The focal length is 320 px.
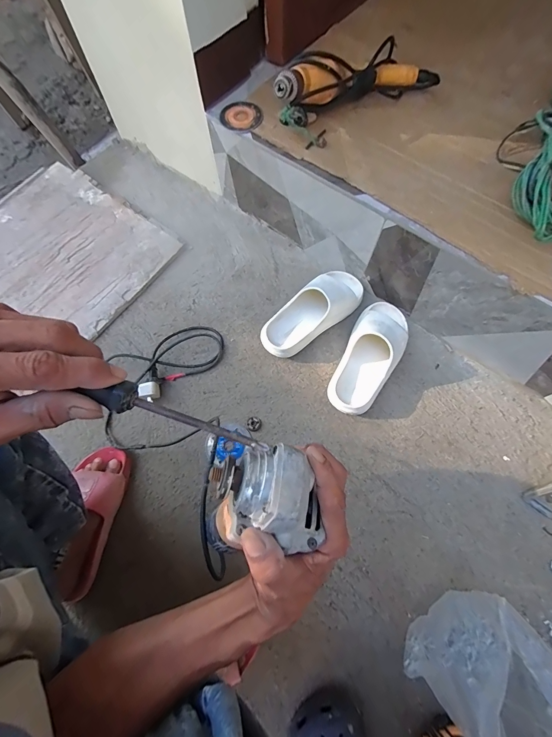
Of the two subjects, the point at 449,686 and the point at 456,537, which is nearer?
the point at 449,686

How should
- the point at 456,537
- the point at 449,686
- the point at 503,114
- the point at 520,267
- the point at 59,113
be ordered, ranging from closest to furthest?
the point at 449,686 → the point at 520,267 → the point at 456,537 → the point at 503,114 → the point at 59,113

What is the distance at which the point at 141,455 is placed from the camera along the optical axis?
622 millimetres

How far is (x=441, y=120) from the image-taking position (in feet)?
2.033

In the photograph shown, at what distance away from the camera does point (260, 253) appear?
30.53 inches

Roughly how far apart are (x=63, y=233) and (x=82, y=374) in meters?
0.810

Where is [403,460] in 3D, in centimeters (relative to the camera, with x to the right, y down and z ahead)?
(24.4, 17.5, 60.5)

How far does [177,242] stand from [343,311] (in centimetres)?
44.8

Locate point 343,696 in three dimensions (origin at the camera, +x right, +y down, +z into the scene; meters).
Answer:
(0.101, 0.492, 0.475)

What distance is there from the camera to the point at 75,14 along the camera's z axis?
801mm

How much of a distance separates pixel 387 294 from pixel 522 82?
514mm

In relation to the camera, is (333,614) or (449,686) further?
(333,614)

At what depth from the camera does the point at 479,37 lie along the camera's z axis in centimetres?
72.5

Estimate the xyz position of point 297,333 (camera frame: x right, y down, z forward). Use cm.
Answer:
(4.6, -7.4, 66.3)

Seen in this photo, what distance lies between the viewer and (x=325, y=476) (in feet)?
0.733

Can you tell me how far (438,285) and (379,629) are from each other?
0.601m

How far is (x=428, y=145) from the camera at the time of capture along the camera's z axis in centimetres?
60.2

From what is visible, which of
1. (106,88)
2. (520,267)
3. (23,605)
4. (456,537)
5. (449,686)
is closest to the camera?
(23,605)

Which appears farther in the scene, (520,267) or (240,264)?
(240,264)

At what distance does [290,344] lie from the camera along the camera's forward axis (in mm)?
653

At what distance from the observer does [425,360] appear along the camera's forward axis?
67.8cm

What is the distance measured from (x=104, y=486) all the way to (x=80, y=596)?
0.174 meters

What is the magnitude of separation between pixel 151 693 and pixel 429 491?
1.673 ft
